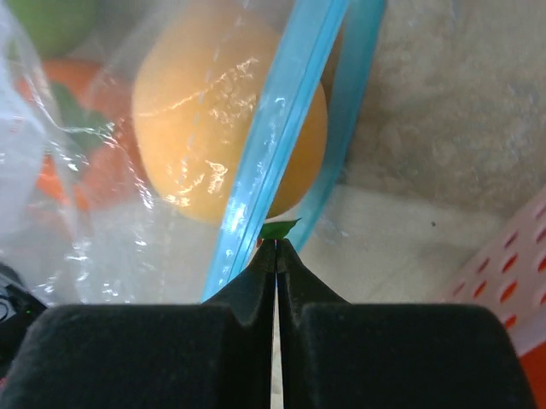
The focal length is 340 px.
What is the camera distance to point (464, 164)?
0.454 feet

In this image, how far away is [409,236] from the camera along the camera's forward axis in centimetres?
16.6

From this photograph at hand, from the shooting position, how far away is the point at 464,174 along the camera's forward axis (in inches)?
5.52

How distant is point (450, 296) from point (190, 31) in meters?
0.156

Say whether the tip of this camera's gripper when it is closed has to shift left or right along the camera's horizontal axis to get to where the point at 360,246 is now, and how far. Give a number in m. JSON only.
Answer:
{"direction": "right", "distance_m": 0.046}

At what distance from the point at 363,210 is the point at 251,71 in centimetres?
9.2

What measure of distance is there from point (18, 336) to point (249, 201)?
0.628 m

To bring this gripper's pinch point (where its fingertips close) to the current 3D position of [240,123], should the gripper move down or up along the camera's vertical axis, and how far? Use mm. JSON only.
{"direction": "up", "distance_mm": 46}

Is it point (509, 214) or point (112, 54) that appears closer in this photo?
point (509, 214)

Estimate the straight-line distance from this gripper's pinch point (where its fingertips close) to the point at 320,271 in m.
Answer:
0.067

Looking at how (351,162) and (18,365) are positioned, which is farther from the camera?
(351,162)

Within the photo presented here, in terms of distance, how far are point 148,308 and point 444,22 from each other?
0.453 feet

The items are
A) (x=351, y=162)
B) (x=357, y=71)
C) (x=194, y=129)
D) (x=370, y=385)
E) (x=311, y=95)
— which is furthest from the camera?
(x=351, y=162)

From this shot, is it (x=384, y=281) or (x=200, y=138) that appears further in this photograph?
(x=384, y=281)

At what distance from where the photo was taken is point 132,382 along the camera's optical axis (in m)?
0.030

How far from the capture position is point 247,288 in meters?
0.090

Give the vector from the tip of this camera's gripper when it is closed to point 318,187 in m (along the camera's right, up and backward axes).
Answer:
(0.022, 0.027, -0.026)

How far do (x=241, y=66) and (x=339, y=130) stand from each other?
61 mm

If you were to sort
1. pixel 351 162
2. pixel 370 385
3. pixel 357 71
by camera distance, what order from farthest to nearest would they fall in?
pixel 351 162 → pixel 357 71 → pixel 370 385

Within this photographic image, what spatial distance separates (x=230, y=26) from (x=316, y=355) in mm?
119

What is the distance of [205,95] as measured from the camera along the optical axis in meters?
0.120

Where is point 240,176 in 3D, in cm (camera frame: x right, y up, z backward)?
(-1.2, 1.0, -10.9)

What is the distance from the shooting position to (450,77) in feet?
0.418

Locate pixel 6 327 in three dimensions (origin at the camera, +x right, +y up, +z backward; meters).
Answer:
(-0.442, -0.193, -0.538)

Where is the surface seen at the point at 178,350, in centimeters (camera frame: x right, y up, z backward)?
(-1.0, -1.4, -3.2)

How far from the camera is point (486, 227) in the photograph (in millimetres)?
145

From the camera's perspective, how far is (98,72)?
0.665ft
